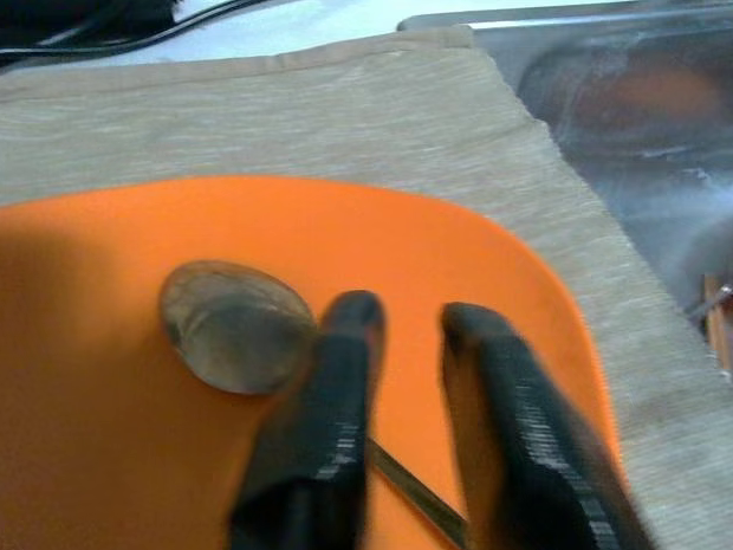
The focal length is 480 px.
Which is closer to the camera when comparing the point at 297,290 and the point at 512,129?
the point at 297,290

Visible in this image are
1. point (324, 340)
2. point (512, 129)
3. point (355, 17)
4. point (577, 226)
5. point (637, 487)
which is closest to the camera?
point (324, 340)

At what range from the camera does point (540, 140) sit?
23.7 centimetres

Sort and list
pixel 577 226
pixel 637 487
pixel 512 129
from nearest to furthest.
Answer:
pixel 637 487 → pixel 577 226 → pixel 512 129

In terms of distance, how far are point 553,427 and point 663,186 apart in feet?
1.64

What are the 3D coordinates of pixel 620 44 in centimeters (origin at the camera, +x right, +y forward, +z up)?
(18.4, 34.3, 16.7)

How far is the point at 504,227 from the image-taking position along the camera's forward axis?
0.20m

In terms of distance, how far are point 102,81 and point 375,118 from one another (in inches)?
5.74

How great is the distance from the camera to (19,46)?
0.833 feet

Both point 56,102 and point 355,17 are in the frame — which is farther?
point 355,17

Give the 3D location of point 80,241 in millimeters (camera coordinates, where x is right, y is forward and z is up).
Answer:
(-106, 176, 12)

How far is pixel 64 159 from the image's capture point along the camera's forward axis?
0.689 ft

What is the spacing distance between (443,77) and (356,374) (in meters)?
0.24

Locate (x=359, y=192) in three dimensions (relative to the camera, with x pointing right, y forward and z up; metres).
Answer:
(-0.003, 0.200, 0.034)

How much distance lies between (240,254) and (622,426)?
0.469ft

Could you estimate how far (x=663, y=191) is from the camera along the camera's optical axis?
469 mm

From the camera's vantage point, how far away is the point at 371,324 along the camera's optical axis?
0.298 feet

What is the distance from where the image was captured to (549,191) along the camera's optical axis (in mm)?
218

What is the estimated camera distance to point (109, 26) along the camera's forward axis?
0.28 meters

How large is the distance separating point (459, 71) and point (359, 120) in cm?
7.2

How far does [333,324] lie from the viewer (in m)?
0.09

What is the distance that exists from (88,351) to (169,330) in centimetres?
2.6
